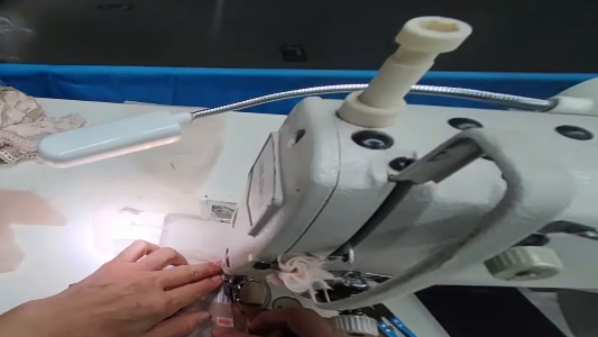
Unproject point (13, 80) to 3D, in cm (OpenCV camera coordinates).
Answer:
(-43.7, -21.5, 49.8)

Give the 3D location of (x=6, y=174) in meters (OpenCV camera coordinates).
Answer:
(-0.302, -0.007, 0.310)

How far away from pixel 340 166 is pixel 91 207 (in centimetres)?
27.7

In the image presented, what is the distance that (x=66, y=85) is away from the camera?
534 millimetres

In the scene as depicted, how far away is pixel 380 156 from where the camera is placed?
5.73 inches

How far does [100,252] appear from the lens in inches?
11.01

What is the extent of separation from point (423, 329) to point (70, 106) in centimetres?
48.7

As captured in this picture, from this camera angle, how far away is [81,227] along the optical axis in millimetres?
294

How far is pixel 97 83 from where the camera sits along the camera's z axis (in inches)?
21.84

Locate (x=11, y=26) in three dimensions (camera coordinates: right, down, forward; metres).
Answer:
(-1.444, -1.078, 1.686)

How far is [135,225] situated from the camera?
0.32m

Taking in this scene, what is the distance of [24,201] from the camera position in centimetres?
29.4

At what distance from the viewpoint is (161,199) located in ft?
1.17

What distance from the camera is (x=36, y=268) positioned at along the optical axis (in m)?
0.24
